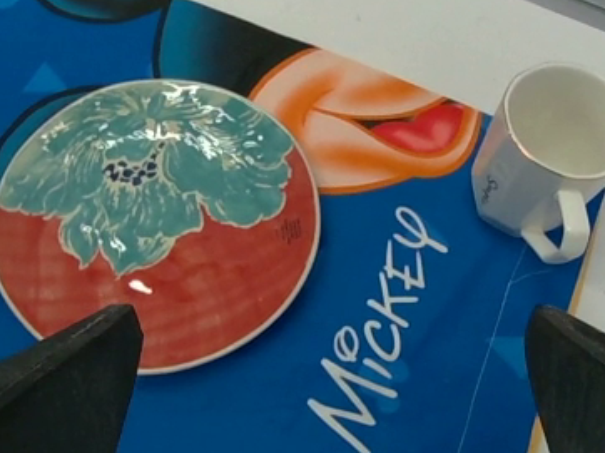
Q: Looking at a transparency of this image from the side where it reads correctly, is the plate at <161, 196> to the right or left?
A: left
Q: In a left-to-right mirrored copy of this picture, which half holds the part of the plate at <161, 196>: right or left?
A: right
